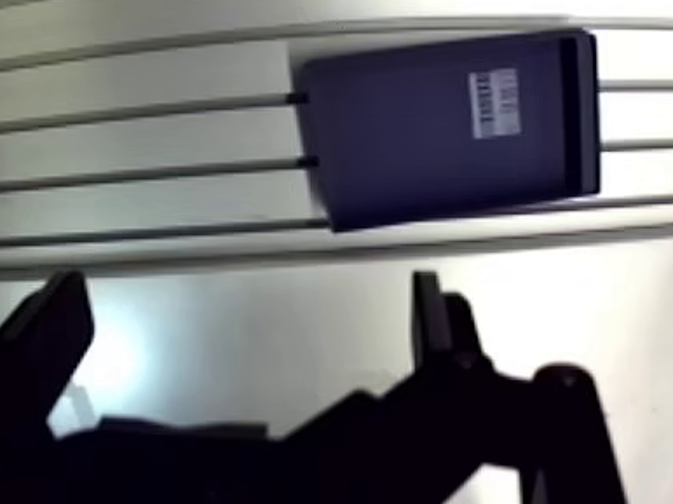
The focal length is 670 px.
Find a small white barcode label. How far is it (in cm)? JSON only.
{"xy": [492, 82], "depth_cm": 48.1}
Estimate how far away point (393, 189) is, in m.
0.507
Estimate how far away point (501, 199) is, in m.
0.510
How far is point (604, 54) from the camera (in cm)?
48.3
